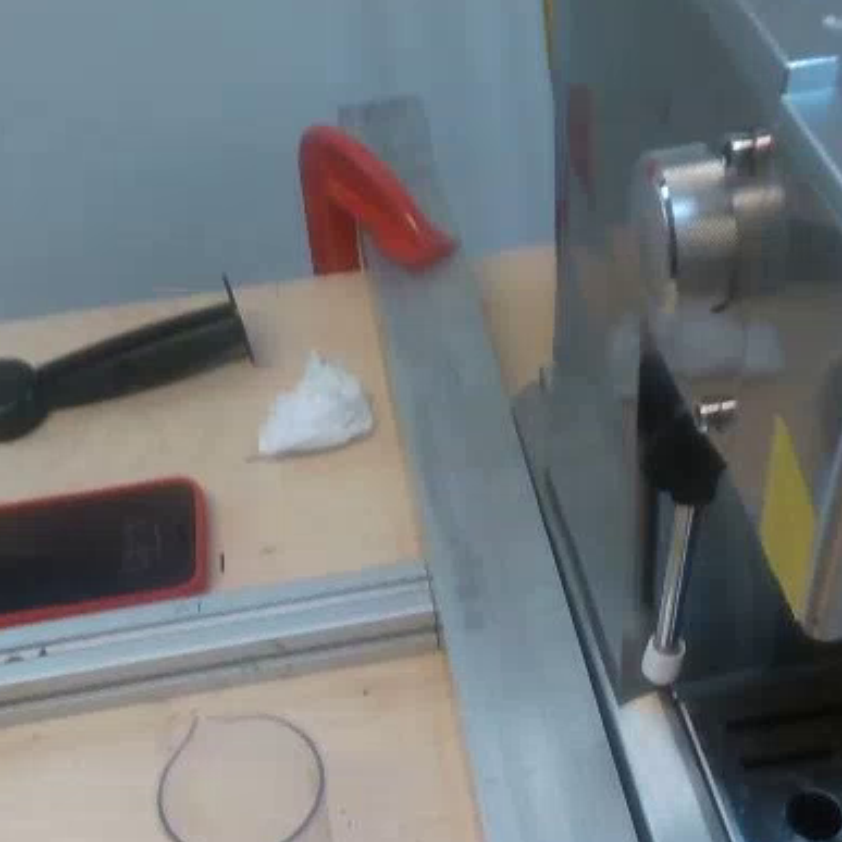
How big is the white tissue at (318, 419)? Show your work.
Physical size ≈ 5.0 cm
Edges: (292, 454), (352, 377)
Size in pixels = sqrt((352 - 292)^2 + (454 - 377)^2) = 98 px
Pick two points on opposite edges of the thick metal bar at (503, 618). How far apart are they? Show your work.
Physical size ≈ 5.1 cm
Edges: (442, 636), (565, 600)
Size in pixels = sqrt((565 - 442)^2 + (636 - 600)^2) = 128 px
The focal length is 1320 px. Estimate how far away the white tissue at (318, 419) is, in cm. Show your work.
Depth = focal length * physical size / size in pixels = 1320 * 5.0 / 98 = 67.3 cm
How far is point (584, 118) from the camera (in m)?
0.422
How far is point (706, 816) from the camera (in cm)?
45.1
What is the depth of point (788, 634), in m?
0.472
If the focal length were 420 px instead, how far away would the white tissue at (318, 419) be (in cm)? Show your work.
Depth = focal length * physical size / size in pixels = 420 * 5.0 / 98 = 21.4 cm
